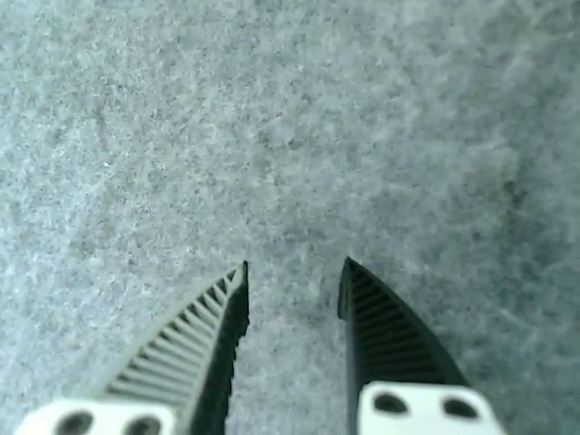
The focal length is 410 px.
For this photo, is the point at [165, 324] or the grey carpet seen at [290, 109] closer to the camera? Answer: The nearer one is the point at [165, 324].
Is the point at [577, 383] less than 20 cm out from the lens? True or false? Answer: True.
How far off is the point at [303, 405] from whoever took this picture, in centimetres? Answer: Estimated at 13.7 cm.
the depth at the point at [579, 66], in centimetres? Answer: I'd estimate 11.7 cm.
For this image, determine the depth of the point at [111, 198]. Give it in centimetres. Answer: The depth is 14.1 cm.
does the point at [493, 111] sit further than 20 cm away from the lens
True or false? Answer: False.
